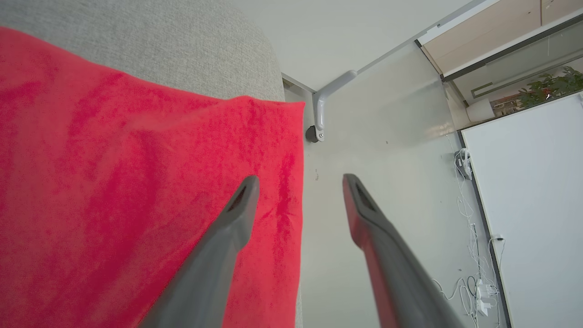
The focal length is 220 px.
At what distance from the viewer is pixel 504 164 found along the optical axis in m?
2.402

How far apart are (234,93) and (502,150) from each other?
3293mm

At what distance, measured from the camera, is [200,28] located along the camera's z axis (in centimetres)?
22.1

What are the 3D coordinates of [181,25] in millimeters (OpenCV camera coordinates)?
(-101, -128, 206)

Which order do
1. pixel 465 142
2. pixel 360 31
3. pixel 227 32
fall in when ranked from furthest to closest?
pixel 465 142 > pixel 360 31 > pixel 227 32

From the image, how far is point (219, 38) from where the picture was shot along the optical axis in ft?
0.779

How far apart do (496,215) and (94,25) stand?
3.258 meters

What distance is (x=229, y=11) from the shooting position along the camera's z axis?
26.6 centimetres

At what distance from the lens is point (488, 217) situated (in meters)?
2.368

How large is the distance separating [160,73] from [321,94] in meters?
0.768

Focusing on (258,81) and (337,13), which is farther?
(337,13)

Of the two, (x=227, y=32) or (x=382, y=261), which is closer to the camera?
(x=382, y=261)

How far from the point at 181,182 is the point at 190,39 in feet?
0.461

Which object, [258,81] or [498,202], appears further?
[498,202]

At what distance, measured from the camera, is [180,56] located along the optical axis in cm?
19.6

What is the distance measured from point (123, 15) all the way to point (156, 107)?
8.3cm

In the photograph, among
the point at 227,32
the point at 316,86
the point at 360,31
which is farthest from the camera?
the point at 316,86

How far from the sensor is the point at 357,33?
0.648 m

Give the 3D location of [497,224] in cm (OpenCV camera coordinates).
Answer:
(219.1, 64.8, 231.3)

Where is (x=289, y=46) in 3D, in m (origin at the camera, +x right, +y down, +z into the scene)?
(-0.004, -0.354, 0.680)

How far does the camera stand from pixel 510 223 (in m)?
2.222

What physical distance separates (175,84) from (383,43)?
69.9cm

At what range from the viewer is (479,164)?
266.8 centimetres
